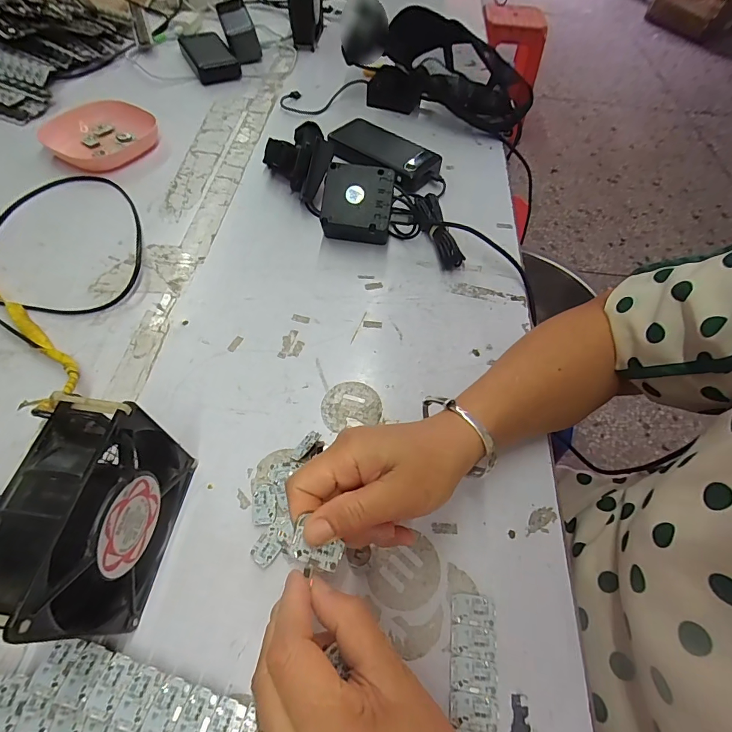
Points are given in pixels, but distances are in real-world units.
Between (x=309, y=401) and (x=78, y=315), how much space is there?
10.43 inches

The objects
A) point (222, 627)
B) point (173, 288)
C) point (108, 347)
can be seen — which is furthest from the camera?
point (173, 288)

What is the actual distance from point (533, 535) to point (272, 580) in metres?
0.202

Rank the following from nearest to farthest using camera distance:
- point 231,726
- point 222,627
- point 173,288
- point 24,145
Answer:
1. point 231,726
2. point 222,627
3. point 173,288
4. point 24,145

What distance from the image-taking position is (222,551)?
0.964 feet

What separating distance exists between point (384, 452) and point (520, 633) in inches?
6.70

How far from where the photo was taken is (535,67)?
166.0cm

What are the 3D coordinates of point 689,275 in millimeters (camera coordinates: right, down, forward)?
(227, -64, 276)

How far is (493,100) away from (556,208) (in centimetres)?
130.6

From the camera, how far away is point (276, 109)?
2.099ft

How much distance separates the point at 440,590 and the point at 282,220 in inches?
17.28

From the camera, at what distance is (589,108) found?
7.125 ft

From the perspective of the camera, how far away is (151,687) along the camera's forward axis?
0.237 meters

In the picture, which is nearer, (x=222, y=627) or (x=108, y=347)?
(x=222, y=627)

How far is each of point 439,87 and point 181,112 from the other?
0.414 metres

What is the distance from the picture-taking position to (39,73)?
2.028 ft

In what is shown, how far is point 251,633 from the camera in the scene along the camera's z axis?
0.877ft

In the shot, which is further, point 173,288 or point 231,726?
point 173,288

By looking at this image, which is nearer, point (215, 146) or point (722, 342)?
point (722, 342)

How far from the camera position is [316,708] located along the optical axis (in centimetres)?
15.1

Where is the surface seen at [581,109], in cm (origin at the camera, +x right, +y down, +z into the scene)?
(118.3, -141.0, 215.1)

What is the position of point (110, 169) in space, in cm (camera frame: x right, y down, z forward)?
(-34.6, -26.6, 52.9)

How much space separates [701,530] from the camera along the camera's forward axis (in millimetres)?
218
